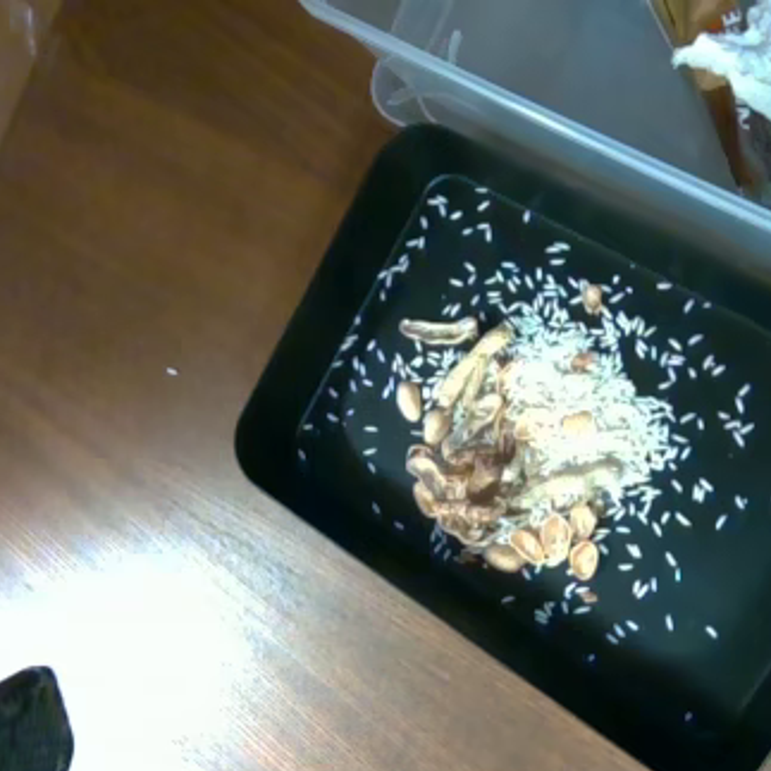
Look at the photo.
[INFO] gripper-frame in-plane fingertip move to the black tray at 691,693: Right: 4.2 in; down: 7.1 in.
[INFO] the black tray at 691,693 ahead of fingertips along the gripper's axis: 7.2 in.
